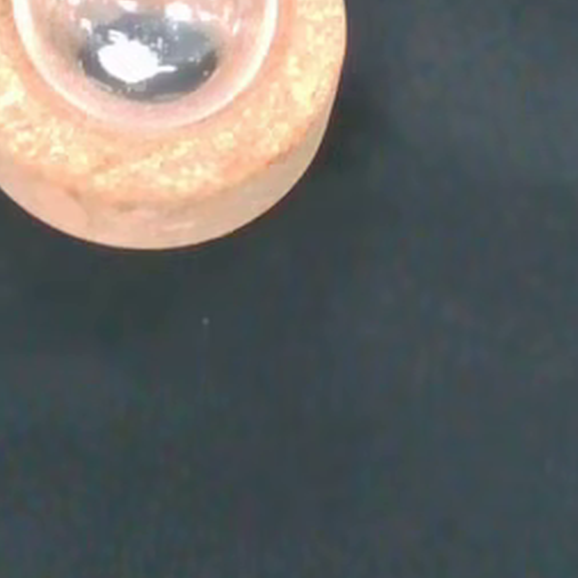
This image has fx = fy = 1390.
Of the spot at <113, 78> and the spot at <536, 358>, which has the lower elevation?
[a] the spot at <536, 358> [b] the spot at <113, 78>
[a]
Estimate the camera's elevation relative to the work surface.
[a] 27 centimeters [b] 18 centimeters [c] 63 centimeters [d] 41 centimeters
[a]
